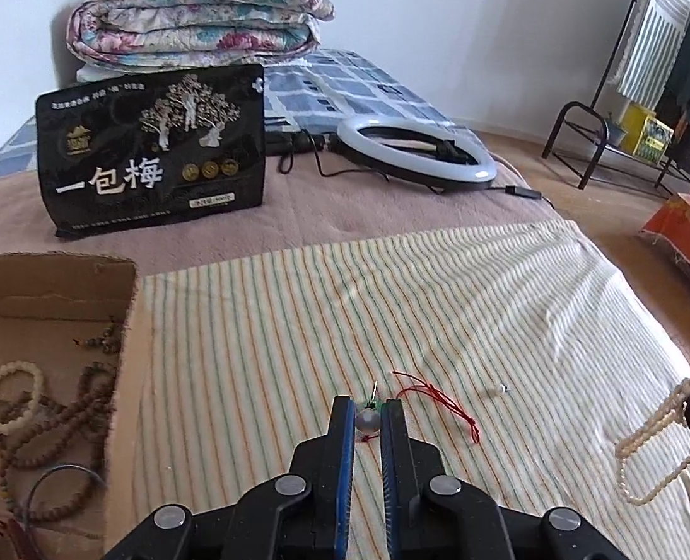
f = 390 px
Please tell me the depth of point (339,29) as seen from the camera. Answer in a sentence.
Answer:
The z-distance from the camera to point (339,29) is 137.9 cm.
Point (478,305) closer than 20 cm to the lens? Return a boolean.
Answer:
False
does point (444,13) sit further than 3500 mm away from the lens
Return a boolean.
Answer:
False
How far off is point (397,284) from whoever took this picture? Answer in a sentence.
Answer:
Along the camera's viewing axis, point (397,284) is 34.8 cm out.
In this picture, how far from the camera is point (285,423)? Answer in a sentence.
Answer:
The estimated depth of point (285,423) from the camera is 23.3 cm.
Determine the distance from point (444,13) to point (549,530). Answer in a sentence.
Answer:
The real-world distance between point (444,13) and point (549,530) is approximately 188.5 cm.
